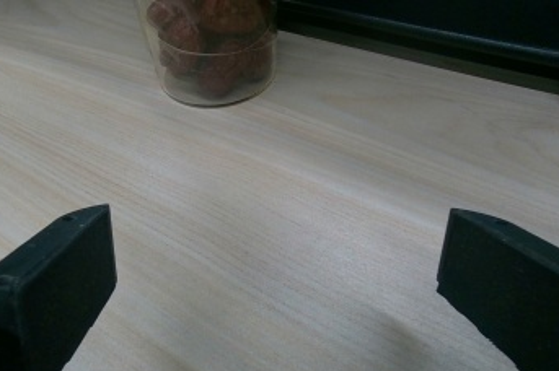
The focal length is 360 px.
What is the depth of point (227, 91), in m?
0.176
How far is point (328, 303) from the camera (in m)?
0.115
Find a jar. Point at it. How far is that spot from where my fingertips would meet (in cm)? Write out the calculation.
Where the fingertips would meet: pixel (272, 215), depth ≈ 11.2 cm
Jar: pixel (209, 36), depth ≈ 15.6 cm
Ahead = object depth - fingertip depth = 15.6 - 11.2 = 4.4 cm
Right of the fingertips ≈ -2.4 cm
Down from the fingertips ≈ -7.7 cm
Distance = √(ahead² + right² + down²) = √(4.4² + (-2.4)² + (-7.7)²) = 9.2 cm
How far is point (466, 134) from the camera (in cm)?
15.7
